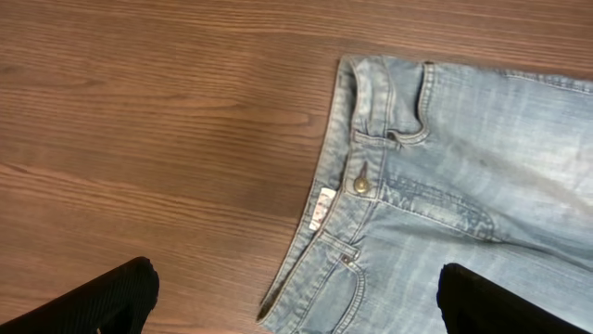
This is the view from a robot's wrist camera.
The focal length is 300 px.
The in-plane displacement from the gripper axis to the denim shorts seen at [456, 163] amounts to 17.9cm right and 7.2cm down.
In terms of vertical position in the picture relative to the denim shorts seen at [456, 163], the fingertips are further down.
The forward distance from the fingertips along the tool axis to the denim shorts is 23.5cm.
